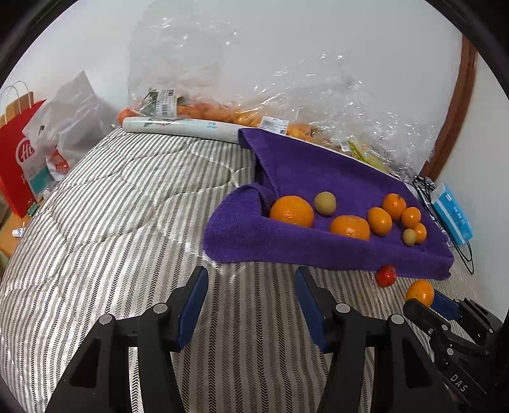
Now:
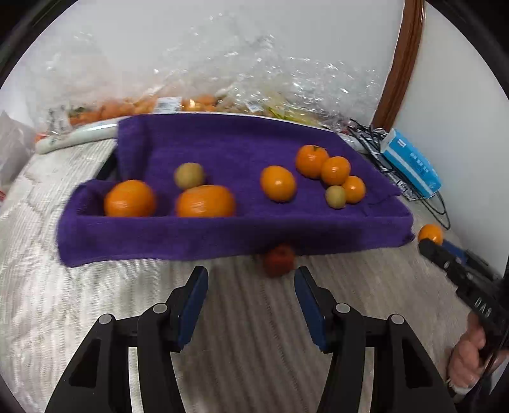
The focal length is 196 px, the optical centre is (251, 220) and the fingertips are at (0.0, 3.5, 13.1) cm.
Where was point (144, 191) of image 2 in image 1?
[308, 208]
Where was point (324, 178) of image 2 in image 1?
[403, 222]
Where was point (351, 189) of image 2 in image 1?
[418, 232]
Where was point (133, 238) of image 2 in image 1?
[298, 245]
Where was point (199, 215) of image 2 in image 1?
[352, 236]
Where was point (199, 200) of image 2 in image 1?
[351, 225]
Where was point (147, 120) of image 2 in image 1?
[268, 138]
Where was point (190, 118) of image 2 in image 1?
[305, 147]
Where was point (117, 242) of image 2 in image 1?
[284, 247]
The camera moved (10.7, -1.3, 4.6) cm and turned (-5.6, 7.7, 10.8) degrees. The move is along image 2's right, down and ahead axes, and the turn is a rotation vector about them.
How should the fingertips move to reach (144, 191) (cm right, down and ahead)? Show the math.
Match in image 1: (308, 208)
Lens distortion: too large to triangulate
Depth by eye ≈ 13.3 cm
Right of the camera ≈ -8.2 cm
Down from the camera ≈ -2.2 cm
From the fingertips = (right, down, depth) − fingertips = (-8.2, -2.2, 13.3) − (0.0, 3.5, 13.1) = (-8.2, -5.7, 0.2) cm
Between the fingers? no
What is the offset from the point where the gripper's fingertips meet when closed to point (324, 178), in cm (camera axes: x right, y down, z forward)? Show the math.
Match in image 1: (403, 222)
Lens distortion: too large to triangulate
Depth by eye ≈ 20.7 cm
Right of the camera ≈ 8.3 cm
Down from the camera ≈ -4.7 cm
From the fingertips = (right, down, depth) − fingertips = (8.3, -4.7, 20.7) − (0.0, 3.5, 13.1) = (8.3, -8.2, 7.6) cm
Between the fingers? no
